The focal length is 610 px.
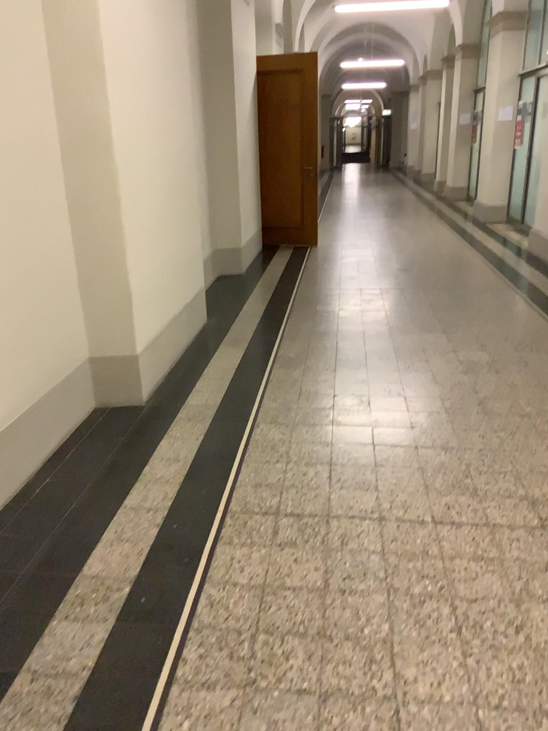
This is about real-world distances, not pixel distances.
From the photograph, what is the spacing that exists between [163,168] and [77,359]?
1.32 metres

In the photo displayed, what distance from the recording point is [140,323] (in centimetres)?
348

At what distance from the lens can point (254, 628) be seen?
72.3 inches

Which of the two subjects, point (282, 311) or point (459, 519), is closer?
point (459, 519)

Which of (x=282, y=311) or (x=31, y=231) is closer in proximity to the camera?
(x=31, y=231)

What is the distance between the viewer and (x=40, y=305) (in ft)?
9.07

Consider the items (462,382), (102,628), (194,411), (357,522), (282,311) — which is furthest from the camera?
(282,311)

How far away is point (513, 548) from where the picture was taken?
2.17m

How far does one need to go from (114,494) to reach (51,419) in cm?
58

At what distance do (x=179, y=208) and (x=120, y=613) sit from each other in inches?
115

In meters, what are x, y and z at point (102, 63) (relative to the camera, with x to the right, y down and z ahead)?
(-0.80, -1.39, 2.86)

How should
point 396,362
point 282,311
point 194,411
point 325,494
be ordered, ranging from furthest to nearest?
point 282,311
point 396,362
point 194,411
point 325,494

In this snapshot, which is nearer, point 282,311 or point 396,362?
point 396,362

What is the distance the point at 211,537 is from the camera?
7.41 feet

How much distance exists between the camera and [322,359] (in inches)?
156

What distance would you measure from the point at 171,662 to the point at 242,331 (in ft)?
9.80

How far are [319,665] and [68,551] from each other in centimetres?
102

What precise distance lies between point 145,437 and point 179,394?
21.4 inches

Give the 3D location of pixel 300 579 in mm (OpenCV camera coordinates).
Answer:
(90, 745, 2035)

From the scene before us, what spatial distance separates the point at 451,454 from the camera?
2.84m

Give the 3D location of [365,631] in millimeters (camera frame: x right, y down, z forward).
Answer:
(277, 820, 1819)

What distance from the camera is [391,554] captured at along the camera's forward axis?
2.16 m

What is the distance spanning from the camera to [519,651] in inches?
68.5
